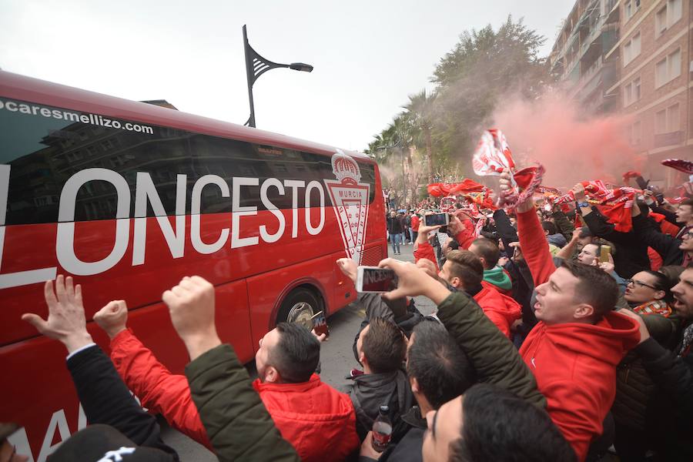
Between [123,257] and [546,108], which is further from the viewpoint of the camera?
[546,108]

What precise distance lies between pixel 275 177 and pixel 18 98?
2.56m

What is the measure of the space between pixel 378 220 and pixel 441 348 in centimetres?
571

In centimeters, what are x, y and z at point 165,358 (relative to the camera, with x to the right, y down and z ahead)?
(-187, 131, 320)

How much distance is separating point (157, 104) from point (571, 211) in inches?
359

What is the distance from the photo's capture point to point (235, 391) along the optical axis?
966 mm

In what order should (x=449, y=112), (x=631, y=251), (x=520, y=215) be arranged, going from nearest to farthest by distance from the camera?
(x=520, y=215) → (x=631, y=251) → (x=449, y=112)

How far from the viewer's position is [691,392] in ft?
5.49

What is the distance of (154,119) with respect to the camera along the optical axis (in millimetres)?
3264

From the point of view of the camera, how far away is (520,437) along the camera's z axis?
868 millimetres

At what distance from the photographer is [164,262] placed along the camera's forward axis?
10.4 ft

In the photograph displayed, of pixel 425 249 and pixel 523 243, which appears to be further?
pixel 425 249

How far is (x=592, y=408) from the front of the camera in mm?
1222

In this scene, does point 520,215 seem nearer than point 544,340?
No

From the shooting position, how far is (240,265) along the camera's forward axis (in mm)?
3924

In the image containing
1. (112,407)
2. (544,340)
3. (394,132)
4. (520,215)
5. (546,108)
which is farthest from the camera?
(394,132)

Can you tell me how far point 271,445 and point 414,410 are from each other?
33.3 inches

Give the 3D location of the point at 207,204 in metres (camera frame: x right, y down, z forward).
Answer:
(-1.60, -0.31, 3.57)

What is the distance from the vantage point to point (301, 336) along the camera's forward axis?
168 centimetres

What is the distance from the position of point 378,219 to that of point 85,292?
5389 millimetres

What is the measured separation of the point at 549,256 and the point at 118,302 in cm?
278

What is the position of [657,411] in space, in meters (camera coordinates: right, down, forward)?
(1.89, 1.10, 1.89)

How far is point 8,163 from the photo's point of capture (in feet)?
7.65
